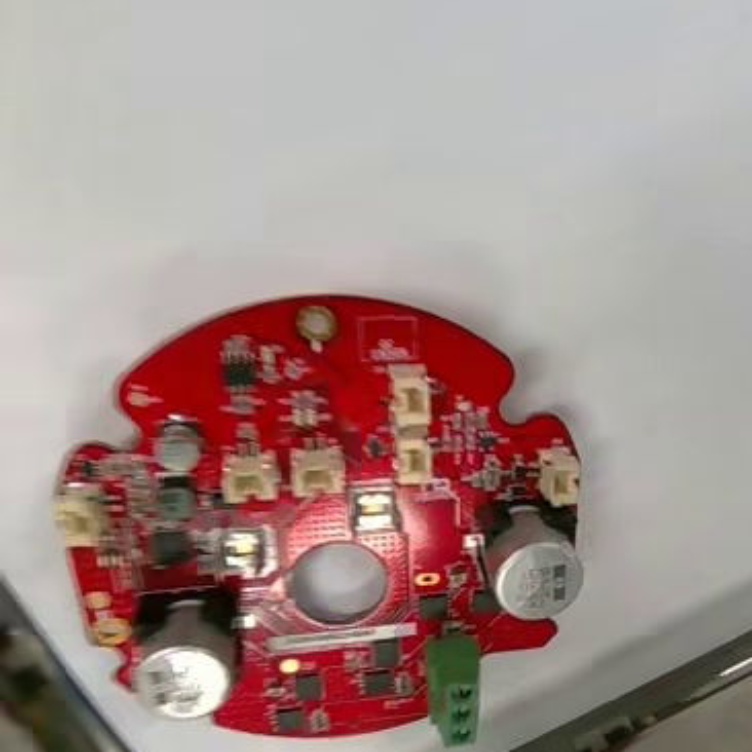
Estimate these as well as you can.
Set the gripper width for the round red board at (319, 522): how wide is it? Answer: 8.9 centimeters
